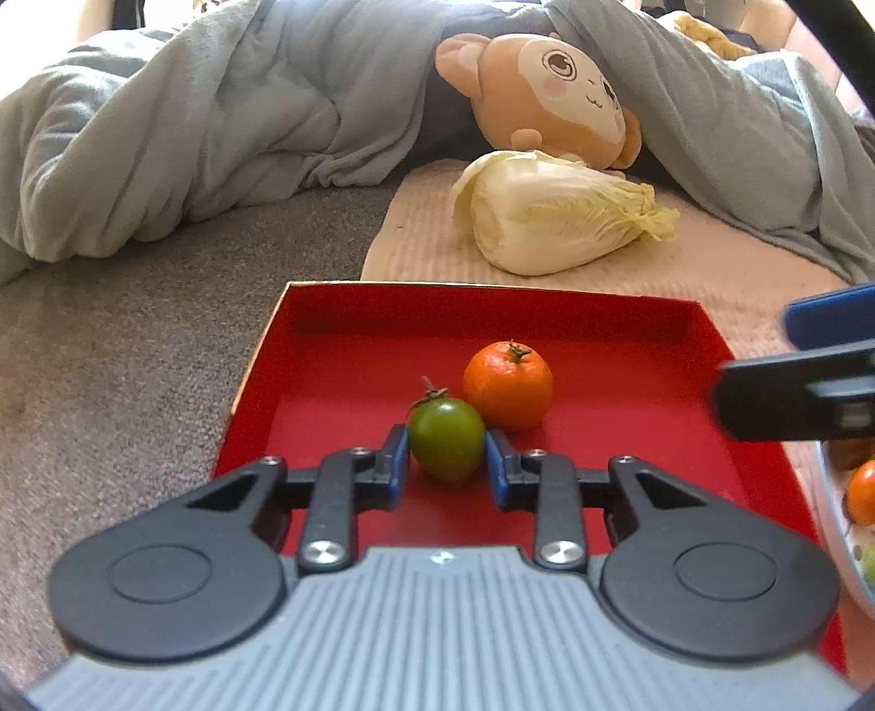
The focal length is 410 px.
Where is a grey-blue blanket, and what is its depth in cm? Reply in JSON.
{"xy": [191, 137], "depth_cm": 26.6}
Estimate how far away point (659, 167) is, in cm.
41.6
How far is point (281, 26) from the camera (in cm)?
32.4
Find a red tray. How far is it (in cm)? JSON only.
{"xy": [612, 327], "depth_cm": 22.0}
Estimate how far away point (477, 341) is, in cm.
21.9
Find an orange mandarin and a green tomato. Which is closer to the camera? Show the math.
Orange mandarin: pixel (507, 384), depth ≈ 16.2 cm
Green tomato: pixel (447, 446), depth ≈ 13.9 cm
Compare the depths: 13.9 < 16.2
Closer: green tomato
